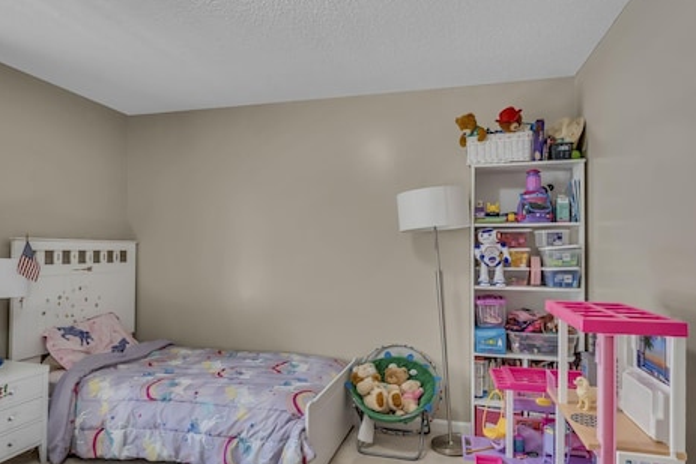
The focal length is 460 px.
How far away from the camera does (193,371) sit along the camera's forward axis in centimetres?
305

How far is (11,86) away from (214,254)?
1813mm

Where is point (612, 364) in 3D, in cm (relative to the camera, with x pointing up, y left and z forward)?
(-37, -74, 130)

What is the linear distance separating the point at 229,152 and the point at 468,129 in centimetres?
195

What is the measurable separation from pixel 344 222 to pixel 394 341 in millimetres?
974

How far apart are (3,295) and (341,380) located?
6.78ft

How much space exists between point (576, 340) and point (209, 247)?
282cm

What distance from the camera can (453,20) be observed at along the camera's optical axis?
7.90 feet

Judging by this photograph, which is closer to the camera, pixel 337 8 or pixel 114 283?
pixel 337 8

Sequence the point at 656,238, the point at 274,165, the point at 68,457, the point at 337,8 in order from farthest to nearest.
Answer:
the point at 274,165, the point at 68,457, the point at 337,8, the point at 656,238

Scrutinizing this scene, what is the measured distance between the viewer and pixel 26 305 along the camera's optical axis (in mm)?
2973

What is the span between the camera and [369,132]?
11.6ft

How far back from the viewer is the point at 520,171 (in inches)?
126

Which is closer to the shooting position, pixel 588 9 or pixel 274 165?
pixel 588 9

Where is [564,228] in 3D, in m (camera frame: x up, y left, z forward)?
(0.02, -1.39, 3.02)

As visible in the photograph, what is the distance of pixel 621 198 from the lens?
2.24 m

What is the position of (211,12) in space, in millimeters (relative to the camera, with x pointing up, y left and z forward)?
(1099, 689, 2301)

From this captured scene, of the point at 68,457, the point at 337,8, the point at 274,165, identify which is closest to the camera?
the point at 337,8

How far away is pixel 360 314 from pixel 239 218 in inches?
50.1

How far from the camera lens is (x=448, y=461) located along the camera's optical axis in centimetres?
286

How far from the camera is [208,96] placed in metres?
3.59

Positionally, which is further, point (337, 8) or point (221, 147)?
point (221, 147)

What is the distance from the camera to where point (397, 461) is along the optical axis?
284cm
